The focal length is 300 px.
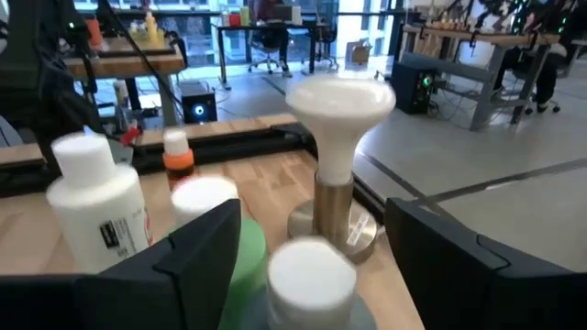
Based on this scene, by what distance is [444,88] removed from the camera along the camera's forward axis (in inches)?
123.08

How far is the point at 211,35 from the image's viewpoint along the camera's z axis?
4101mm

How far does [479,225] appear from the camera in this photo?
5.399 ft

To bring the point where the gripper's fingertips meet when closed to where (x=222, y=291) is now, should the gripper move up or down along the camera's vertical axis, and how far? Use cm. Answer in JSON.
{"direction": "down", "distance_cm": 1.9}

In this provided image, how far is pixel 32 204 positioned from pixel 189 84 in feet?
6.624

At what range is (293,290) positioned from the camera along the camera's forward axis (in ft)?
0.278

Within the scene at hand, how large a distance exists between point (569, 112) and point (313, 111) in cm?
439.7

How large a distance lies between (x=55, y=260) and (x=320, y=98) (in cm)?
31.0

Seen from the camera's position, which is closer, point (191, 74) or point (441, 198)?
point (441, 198)

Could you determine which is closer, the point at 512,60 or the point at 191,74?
the point at 512,60

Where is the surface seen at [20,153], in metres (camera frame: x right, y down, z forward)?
(-0.453, -0.014, 0.493)

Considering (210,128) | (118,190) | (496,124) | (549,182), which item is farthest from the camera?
(496,124)

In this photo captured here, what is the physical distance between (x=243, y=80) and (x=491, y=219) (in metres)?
3.547

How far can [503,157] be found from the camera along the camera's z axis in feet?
7.769

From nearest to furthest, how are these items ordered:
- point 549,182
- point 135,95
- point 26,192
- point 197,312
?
point 197,312 → point 26,192 → point 549,182 → point 135,95

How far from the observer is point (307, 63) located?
4.769 metres

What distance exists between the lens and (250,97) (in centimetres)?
356.1

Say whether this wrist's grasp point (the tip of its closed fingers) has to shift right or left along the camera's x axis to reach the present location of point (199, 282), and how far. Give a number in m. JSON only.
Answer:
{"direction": "left", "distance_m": 0.032}

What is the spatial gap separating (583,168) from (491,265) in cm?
302.9

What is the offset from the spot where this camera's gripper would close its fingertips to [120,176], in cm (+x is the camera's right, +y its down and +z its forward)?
(-11.7, -0.9, 7.6)

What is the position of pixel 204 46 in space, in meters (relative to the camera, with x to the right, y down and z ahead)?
(-1.216, -1.603, 4.119)

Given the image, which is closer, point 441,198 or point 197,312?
point 197,312

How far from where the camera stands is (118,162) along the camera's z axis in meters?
0.430

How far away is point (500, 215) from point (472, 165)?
616 mm

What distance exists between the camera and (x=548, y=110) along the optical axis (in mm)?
3367

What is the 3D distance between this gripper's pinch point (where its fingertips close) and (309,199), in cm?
29.3

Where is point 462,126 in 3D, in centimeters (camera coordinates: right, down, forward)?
(170.4, -35.8, 295.6)
